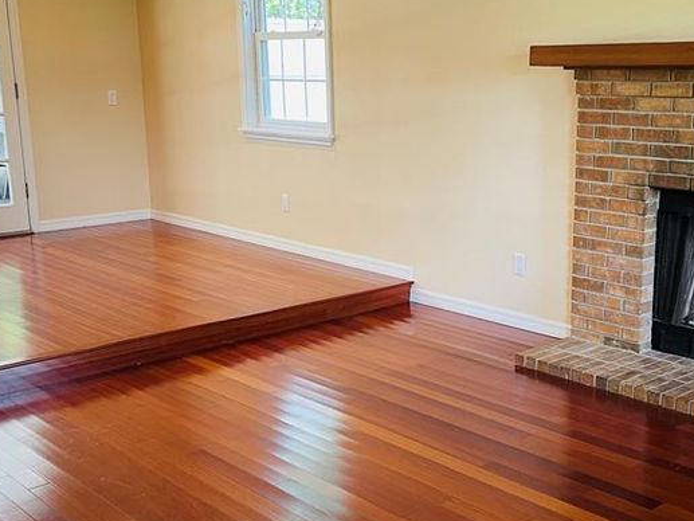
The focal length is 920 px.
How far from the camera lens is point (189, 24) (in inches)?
284

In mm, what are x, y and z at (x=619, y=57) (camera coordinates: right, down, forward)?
(1210, -903, 4010)

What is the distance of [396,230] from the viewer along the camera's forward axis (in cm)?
565

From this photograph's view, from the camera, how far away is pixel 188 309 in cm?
496

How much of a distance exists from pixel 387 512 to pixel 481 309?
238cm

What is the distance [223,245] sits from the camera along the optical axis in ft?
22.4

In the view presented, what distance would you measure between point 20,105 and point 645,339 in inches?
205

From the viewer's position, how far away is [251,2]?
21.7 ft

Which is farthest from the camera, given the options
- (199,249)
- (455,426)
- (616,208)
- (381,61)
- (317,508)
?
(199,249)

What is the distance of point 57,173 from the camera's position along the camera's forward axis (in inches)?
299

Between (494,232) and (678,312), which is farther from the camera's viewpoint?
(494,232)

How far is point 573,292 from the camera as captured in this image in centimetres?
454

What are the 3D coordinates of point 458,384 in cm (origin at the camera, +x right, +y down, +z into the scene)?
(50, 56, 409)

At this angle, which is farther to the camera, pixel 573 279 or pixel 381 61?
pixel 381 61

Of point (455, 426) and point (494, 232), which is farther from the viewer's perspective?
point (494, 232)

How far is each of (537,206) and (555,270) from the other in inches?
13.7

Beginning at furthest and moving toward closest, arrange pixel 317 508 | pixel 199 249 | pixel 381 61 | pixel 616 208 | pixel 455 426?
pixel 199 249
pixel 381 61
pixel 616 208
pixel 455 426
pixel 317 508

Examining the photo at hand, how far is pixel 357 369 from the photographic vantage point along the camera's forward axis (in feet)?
14.2

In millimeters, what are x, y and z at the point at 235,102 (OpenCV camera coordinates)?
(-805, -1152, 6862)

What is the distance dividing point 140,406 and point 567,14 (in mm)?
2691

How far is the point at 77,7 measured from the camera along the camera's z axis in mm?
7516

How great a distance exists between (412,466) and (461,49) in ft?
8.55

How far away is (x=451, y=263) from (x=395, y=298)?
1.41ft
